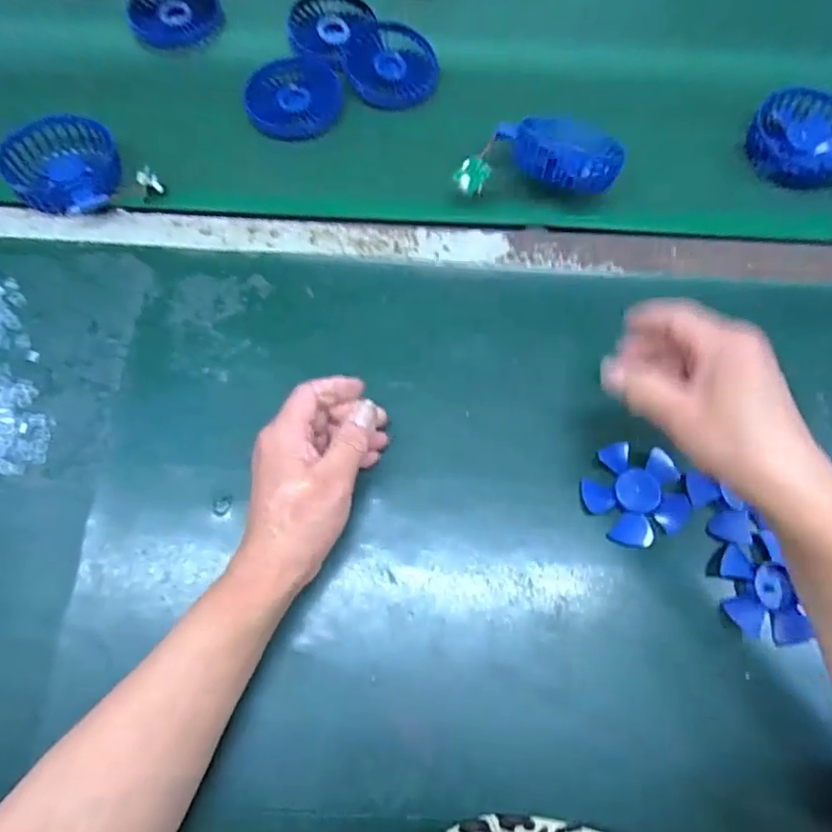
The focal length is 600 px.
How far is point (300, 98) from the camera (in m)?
0.540
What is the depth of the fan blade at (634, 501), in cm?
42.4
